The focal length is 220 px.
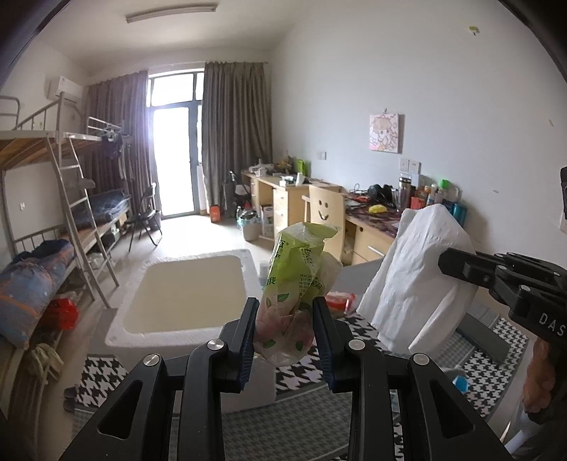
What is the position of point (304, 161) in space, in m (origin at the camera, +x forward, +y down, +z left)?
(2.561, -1.062, -0.245)

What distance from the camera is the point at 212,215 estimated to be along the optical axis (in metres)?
3.208

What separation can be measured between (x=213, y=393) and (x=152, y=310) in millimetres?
242

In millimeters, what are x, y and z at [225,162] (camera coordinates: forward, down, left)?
(3322, -1401, 982)

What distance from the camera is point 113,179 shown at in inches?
102.49

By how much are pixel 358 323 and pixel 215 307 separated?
272 millimetres

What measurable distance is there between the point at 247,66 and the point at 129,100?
6.812ft

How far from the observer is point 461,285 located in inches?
4.61

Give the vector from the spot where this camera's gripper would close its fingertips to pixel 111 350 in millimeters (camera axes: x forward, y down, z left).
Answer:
(11, 65, 167)

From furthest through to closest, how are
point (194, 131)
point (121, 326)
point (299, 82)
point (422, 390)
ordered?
1. point (194, 131)
2. point (299, 82)
3. point (121, 326)
4. point (422, 390)

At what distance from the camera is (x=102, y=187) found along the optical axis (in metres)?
2.564

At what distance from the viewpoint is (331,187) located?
1.941 m

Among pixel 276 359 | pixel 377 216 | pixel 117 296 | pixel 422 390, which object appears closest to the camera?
pixel 422 390

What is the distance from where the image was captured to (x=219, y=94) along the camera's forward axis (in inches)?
111.38

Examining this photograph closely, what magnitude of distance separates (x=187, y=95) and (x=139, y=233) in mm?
2416

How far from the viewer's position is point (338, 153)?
1.925 metres

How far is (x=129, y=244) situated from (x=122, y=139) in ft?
4.636

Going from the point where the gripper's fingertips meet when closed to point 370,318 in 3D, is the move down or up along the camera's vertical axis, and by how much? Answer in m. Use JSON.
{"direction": "down", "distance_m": 0.029}

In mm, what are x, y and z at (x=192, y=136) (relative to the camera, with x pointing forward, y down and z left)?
(3103, -1857, 1550)

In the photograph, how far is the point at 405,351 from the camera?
5.43 inches

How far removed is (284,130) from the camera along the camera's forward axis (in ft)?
9.665

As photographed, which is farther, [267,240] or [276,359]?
[267,240]

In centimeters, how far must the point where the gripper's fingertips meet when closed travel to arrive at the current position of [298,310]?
2.4

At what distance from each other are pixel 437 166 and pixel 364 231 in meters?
0.684

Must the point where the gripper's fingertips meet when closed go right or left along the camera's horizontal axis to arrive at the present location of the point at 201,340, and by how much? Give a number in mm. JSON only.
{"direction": "left", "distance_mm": 72}

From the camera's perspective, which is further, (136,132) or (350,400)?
(136,132)

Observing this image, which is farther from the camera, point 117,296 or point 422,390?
point 117,296
